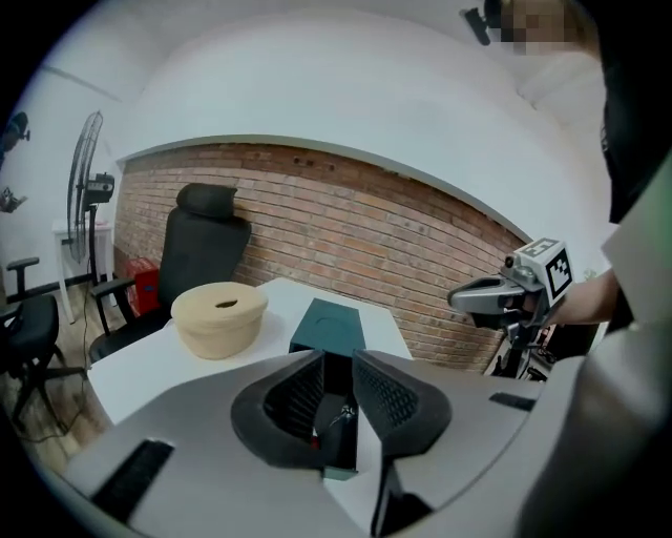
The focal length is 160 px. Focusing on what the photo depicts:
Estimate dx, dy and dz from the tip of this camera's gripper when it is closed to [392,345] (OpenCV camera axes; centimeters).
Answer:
(16.9, 18.9, 36.6)

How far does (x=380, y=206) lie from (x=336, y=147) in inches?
14.05

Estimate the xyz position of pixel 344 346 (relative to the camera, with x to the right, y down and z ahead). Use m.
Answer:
(0.015, 0.153, 0.305)

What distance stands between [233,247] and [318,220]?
446mm

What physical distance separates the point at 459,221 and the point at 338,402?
101.0 cm

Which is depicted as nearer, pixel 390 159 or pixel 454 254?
pixel 390 159

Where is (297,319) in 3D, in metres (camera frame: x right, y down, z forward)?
(-0.127, 0.156, 0.485)

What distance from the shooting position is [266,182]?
2.517 feet

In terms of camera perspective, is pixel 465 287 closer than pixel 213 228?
Yes

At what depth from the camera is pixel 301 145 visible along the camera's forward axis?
25.96 inches

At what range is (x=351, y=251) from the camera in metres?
0.81

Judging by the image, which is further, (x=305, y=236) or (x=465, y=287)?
(x=305, y=236)

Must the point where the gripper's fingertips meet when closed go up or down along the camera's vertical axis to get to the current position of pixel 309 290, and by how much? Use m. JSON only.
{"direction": "down", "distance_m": 0.044}

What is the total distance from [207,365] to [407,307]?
2.948 ft

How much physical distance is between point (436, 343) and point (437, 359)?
0.506 feet

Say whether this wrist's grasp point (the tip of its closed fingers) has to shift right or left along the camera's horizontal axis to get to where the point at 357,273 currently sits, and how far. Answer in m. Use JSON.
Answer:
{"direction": "right", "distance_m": 0.096}

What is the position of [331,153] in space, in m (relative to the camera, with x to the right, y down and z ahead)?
(-0.034, -0.618, 0.728)

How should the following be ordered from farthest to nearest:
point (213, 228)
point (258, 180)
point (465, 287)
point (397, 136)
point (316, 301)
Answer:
point (258, 180), point (213, 228), point (397, 136), point (316, 301), point (465, 287)

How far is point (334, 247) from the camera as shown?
0.81m

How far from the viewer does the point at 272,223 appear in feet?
2.63

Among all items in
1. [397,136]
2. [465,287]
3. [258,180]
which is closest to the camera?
[465,287]

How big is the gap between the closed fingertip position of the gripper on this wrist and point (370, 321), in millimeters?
548

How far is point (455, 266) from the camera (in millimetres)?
801

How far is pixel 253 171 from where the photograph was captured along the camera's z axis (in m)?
0.76

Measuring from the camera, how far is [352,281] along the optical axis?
0.83 meters

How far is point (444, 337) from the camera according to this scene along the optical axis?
875mm

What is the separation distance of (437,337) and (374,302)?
1.660 ft
